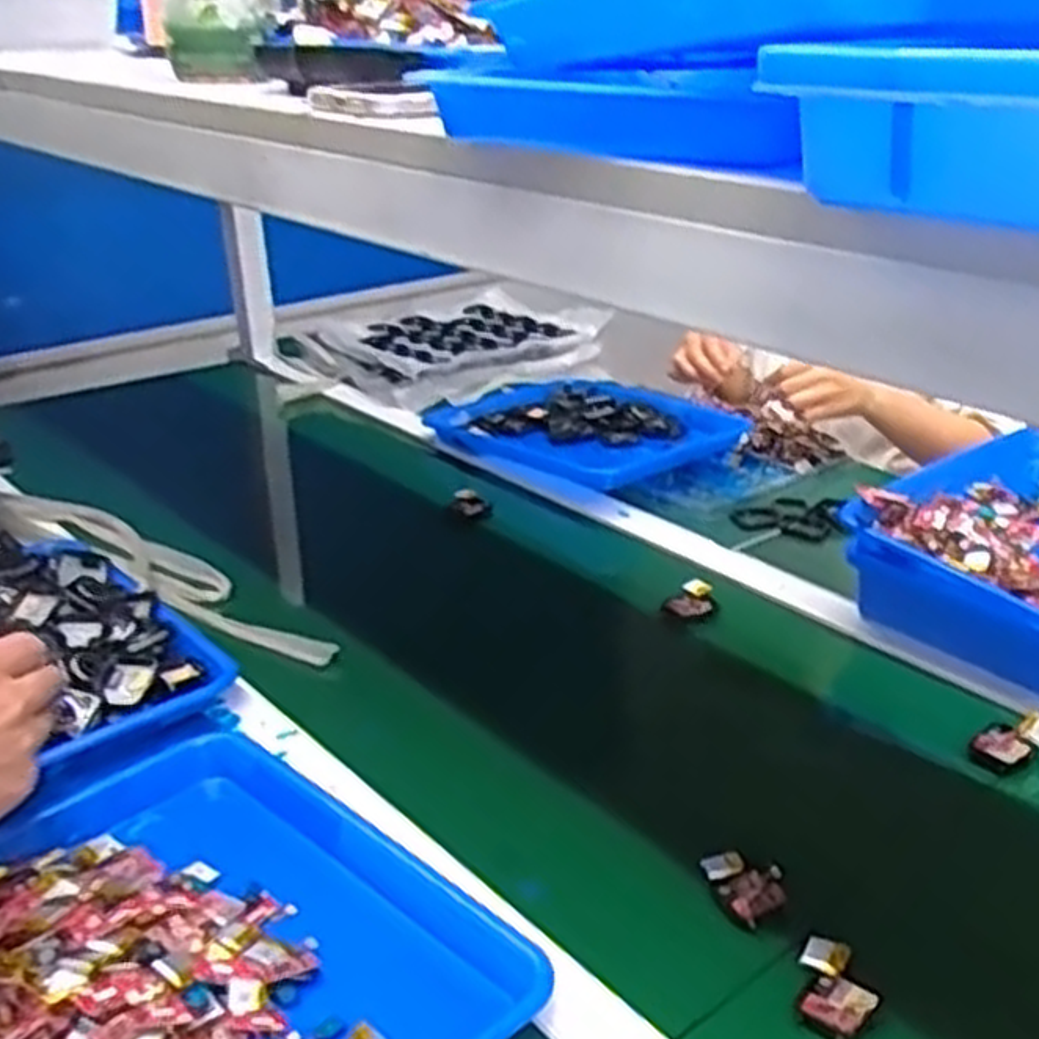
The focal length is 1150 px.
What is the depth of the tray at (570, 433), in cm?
127.8
